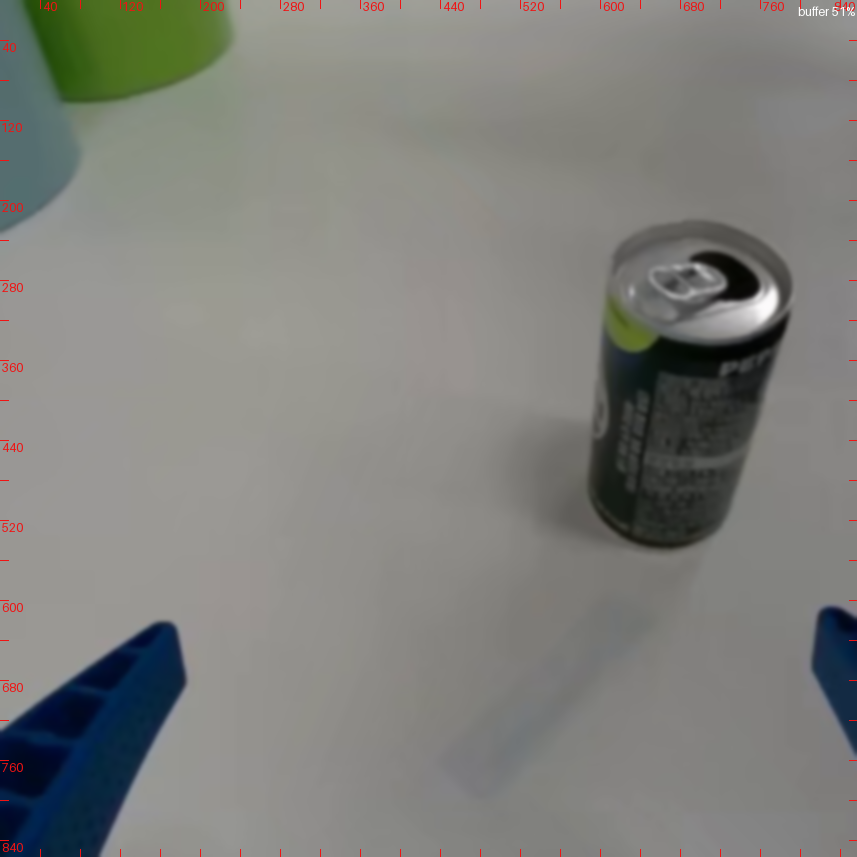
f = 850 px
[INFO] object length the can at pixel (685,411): 4 inches
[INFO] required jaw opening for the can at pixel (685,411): 2 inches
